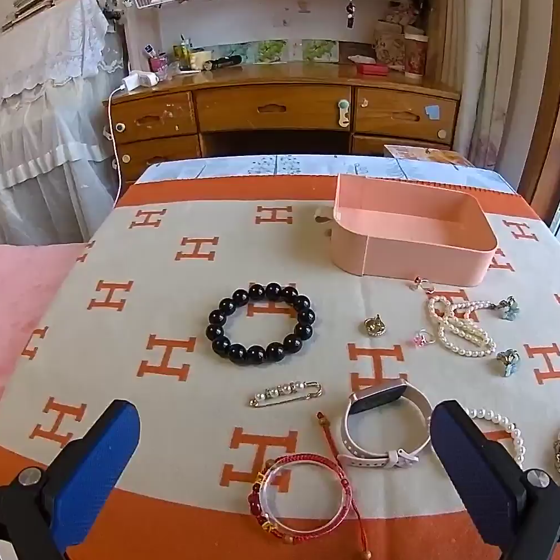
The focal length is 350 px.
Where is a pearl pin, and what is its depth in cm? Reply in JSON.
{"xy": [285, 393], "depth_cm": 26.2}
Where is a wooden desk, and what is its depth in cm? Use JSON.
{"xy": [284, 112], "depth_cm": 94.3}
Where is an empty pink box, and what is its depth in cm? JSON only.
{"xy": [412, 251], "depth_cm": 31.2}
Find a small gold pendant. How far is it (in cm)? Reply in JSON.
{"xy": [374, 325], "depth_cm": 30.2}
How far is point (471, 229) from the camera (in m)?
0.376
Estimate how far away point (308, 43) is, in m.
1.158
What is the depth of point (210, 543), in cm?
18.4
